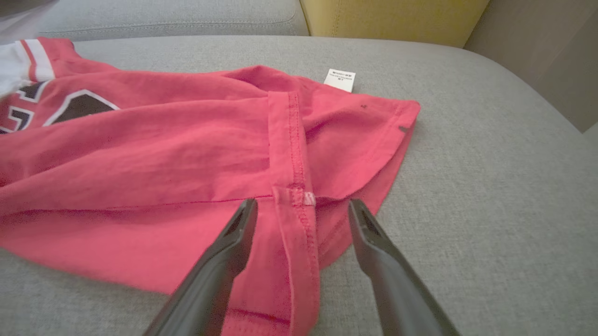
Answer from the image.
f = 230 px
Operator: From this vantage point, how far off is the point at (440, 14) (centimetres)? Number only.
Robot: 39.8
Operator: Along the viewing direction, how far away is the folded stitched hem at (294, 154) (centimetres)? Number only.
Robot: 12.7
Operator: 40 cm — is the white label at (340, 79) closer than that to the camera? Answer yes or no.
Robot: Yes.
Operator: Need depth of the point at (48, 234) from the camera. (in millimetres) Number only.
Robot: 117
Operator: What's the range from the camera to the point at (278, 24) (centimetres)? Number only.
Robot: 44.8
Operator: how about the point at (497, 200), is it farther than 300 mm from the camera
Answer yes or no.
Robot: No.
